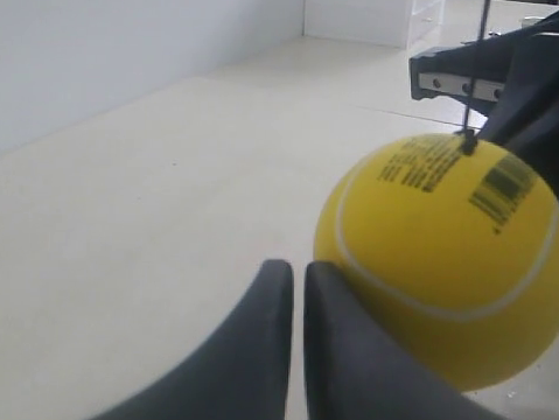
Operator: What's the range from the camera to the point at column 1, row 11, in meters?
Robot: The point at column 1, row 11 sits about 0.596 meters away.
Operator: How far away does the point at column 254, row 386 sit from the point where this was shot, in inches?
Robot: Roughly 2.8 inches from the viewpoint.
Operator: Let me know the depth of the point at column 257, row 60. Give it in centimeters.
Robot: Somewhere near 102.0 centimeters.
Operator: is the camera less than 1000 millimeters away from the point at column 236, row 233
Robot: yes
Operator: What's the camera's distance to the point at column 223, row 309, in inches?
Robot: It's roughly 16.3 inches from the lens.
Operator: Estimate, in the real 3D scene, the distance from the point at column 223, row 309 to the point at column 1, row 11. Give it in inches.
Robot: 16.2 inches
